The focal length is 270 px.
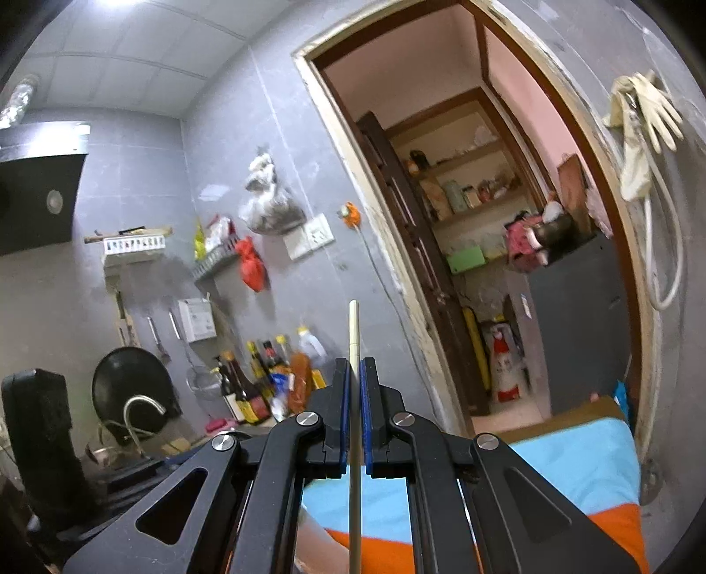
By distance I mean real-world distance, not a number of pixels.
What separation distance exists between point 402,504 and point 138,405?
81.0 cm

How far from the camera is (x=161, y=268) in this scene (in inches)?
34.98

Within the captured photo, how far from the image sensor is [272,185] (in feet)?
2.598

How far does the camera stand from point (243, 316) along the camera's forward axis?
1049mm

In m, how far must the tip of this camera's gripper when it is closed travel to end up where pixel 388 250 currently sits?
0.649

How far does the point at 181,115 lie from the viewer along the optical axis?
3.531 feet

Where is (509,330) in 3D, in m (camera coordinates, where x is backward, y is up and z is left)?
(-1.513, -0.226, -1.016)

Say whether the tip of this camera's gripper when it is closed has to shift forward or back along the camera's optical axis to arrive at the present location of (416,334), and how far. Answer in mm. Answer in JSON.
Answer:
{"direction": "forward", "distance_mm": 623}

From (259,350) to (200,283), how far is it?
1.288 ft

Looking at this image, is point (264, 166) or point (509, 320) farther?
point (509, 320)

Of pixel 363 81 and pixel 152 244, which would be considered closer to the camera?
pixel 152 244

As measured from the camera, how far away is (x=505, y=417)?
4.326 feet

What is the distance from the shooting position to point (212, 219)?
1048 millimetres

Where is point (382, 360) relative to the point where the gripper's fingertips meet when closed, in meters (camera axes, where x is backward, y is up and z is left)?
(-0.678, -0.162, -0.098)

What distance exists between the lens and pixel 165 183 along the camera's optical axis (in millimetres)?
974

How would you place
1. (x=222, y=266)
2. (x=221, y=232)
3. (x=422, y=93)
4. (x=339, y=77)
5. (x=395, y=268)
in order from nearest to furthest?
(x=395, y=268), (x=221, y=232), (x=222, y=266), (x=339, y=77), (x=422, y=93)

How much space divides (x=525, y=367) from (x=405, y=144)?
1.863 m

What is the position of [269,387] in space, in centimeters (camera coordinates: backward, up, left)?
(-91.0, -33.4, 29.0)

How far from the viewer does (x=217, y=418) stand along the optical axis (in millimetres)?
890

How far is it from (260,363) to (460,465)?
962 mm

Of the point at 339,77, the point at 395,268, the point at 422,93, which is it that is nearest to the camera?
the point at 395,268

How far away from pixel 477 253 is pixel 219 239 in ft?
5.101

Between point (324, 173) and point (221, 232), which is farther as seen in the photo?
point (221, 232)

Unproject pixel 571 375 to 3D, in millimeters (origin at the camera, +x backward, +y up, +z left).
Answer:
(-831, -342, -942)

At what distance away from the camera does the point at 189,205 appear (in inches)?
42.49

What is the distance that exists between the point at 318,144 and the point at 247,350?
832mm

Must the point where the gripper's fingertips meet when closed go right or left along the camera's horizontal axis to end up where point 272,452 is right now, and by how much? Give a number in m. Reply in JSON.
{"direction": "left", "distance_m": 0.023}
